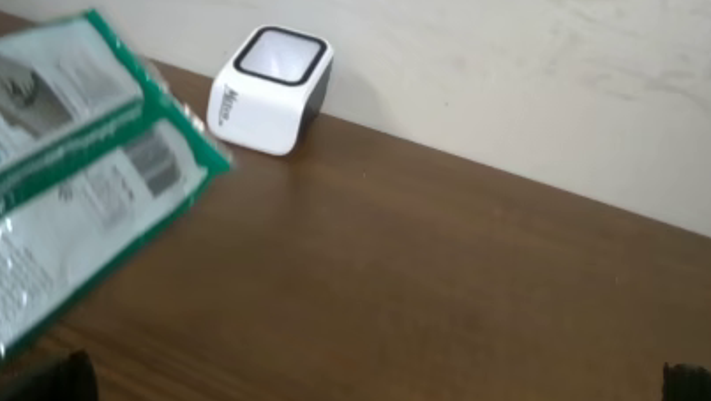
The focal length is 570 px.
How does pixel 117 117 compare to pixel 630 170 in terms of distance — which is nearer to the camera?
pixel 117 117

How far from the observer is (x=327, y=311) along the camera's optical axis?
377mm

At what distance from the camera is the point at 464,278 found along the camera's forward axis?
0.439 meters

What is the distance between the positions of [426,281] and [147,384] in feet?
0.680

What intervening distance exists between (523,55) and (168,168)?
1.239 feet

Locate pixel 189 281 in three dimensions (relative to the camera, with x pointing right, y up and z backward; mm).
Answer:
(-107, -52, -374)

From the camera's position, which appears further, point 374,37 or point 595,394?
point 374,37

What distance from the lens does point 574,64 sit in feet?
1.838

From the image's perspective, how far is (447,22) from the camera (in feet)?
1.903

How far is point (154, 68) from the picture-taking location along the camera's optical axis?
26.63 inches

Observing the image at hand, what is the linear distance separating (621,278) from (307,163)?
0.979 ft

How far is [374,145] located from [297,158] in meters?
0.100

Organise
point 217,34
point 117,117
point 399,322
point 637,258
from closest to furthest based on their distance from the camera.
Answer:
point 117,117
point 399,322
point 637,258
point 217,34

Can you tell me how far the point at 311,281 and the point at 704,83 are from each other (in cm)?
42.1

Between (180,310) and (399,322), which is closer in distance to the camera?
(180,310)

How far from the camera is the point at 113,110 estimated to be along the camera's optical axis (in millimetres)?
344

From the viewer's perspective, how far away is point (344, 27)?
0.613 m

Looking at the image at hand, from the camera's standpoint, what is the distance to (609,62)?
55.0cm

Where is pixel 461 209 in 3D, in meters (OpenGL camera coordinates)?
(0.099, -0.008, -0.533)

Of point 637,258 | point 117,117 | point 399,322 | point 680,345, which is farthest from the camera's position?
point 637,258

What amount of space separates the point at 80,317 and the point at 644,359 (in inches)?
14.53

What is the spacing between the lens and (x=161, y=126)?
0.365 m

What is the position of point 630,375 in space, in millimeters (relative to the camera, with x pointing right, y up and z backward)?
(184, -117, -381)
